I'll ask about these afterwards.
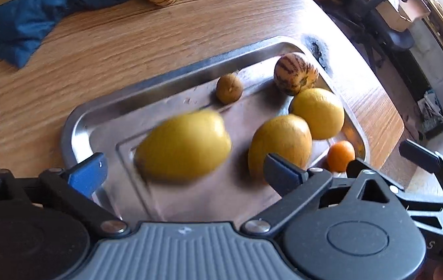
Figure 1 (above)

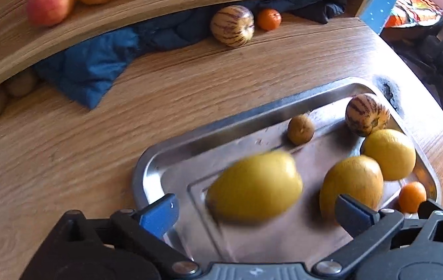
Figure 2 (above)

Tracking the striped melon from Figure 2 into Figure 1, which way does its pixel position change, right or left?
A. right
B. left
B.
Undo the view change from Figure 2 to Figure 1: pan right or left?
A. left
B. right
A.
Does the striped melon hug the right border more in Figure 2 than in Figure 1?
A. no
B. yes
B.
